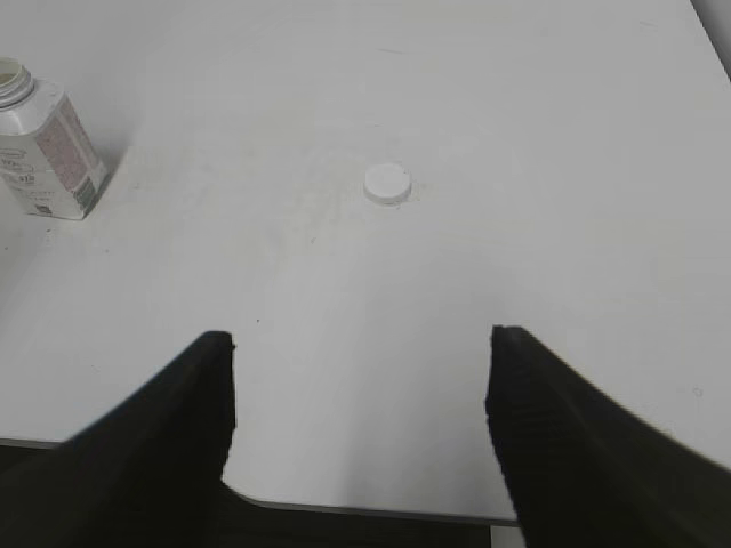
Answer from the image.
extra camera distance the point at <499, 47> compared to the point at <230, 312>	7 inches
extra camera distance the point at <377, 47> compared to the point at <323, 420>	9 inches
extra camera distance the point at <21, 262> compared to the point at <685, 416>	3 inches
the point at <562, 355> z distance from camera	15 inches
